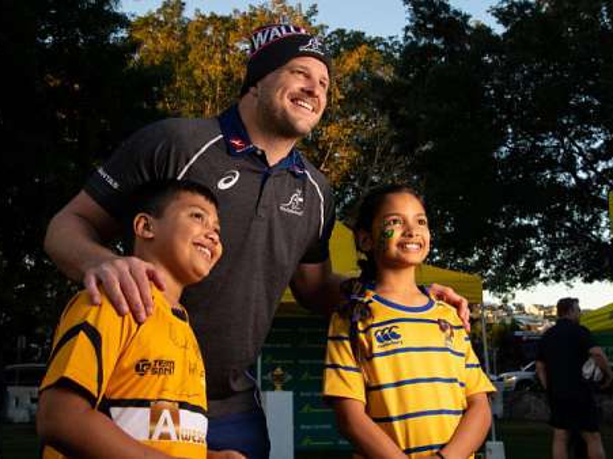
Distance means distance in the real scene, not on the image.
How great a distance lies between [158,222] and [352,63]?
96.6 ft

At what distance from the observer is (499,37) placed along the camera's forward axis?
2382cm

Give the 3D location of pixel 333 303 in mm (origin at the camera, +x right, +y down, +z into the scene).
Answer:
(104, 283, 3301)

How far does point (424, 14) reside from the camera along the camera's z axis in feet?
81.8

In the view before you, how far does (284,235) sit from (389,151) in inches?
1111

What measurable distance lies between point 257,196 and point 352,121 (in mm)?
27902

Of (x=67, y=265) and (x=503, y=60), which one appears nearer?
(x=67, y=265)

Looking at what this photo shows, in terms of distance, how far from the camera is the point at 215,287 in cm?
268

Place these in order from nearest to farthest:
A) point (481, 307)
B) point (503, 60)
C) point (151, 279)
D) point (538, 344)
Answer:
point (151, 279) < point (538, 344) < point (481, 307) < point (503, 60)

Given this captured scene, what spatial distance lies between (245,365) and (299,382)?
11.9 m

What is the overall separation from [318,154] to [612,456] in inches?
709

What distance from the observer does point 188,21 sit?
2979cm

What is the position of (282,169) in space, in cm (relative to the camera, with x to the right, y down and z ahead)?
(-8, -21, 296)

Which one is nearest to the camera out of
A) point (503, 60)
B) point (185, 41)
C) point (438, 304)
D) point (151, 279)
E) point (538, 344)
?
point (151, 279)

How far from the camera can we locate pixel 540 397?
26760 millimetres

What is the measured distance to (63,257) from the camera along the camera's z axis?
249cm

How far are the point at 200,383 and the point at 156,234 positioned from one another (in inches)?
17.3

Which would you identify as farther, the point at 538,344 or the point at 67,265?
the point at 538,344

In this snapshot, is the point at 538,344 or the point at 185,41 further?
the point at 185,41

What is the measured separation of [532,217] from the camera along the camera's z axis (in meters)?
23.8

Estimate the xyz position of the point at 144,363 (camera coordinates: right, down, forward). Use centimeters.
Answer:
(-40, 33, 213)

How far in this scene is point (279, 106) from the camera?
294cm

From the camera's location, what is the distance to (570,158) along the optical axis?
2293 centimetres
